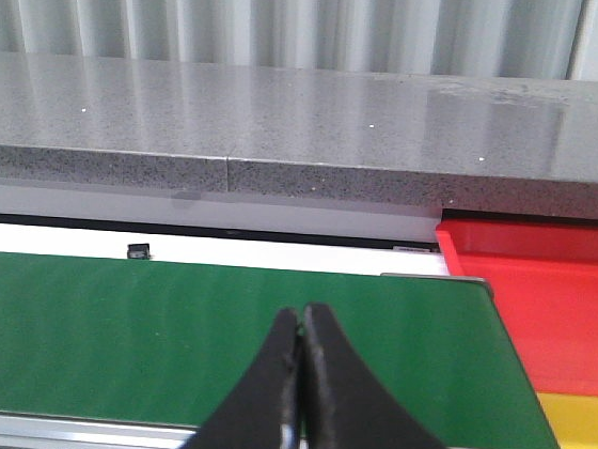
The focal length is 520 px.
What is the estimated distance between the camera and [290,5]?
1.013 m

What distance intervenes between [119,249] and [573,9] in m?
0.895

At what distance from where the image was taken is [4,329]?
319mm

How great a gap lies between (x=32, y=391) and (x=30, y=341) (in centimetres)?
4.4

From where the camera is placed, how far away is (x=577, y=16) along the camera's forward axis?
0.959 m

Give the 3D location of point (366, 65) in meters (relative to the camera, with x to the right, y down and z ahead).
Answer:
(0.135, -0.317, 1.041)

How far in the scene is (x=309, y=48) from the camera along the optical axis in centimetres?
103.9

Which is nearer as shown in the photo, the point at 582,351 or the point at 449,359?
the point at 449,359

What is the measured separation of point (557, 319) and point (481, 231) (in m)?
0.116

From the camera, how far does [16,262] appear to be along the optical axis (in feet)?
1.279

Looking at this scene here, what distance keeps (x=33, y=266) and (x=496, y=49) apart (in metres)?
0.894

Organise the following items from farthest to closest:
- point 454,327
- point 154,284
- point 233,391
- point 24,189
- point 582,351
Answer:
point 24,189 > point 582,351 > point 154,284 > point 454,327 > point 233,391

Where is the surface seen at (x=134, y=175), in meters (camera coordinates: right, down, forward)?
(-0.174, -0.051, 0.554)

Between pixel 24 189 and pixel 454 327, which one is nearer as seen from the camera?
pixel 454 327

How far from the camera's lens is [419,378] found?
0.291 m

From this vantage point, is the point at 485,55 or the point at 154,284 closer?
the point at 154,284

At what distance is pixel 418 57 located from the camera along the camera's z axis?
1003mm

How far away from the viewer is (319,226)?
57.9cm

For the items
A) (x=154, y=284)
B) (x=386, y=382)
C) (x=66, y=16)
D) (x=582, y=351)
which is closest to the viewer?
(x=386, y=382)

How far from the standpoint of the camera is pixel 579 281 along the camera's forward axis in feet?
1.708

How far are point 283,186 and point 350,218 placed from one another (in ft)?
0.278

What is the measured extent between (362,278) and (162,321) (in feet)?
0.464

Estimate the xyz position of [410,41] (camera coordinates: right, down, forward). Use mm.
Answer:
(213, -350, 996)
